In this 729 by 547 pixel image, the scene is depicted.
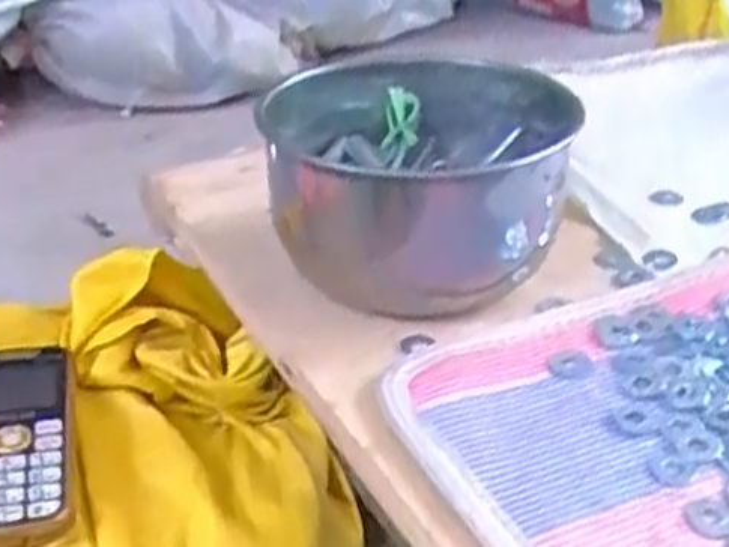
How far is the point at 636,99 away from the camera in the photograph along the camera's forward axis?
780 mm

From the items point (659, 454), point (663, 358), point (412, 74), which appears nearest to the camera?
point (659, 454)

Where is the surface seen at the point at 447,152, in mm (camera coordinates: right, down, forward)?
(53, -77, 661)

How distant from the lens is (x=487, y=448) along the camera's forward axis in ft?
1.427

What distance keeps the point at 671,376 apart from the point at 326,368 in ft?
0.532

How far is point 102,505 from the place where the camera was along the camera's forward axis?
512 mm

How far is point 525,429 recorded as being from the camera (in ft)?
1.469

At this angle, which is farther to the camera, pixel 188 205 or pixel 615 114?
pixel 615 114

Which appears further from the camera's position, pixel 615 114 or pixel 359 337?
pixel 615 114

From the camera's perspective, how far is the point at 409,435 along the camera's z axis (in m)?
0.449

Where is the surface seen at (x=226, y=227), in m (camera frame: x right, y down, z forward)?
(-0.091, -0.030, 0.680)

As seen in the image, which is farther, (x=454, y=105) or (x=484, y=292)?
(x=454, y=105)

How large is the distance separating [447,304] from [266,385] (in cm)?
12.9

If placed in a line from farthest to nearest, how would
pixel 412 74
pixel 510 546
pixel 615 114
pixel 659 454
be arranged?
pixel 615 114, pixel 412 74, pixel 659 454, pixel 510 546

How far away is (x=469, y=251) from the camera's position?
0.515m

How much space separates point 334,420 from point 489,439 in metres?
0.072

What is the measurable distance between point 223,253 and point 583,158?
0.252 m

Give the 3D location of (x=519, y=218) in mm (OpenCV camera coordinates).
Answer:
(78, -28, 526)

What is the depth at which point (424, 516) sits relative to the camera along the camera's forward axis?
41.1 cm

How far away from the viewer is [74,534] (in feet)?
1.603

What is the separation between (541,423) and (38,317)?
32.5 cm

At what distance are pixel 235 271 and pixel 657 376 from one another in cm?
31.6

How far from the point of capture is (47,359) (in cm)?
55.3
